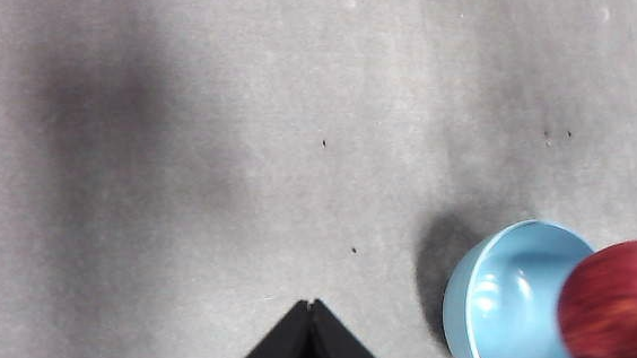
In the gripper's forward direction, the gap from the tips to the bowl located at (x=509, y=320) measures 20.6 cm.
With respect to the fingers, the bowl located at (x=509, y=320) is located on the right.
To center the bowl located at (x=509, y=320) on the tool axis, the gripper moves 13.9 cm right and 12.5 cm down.
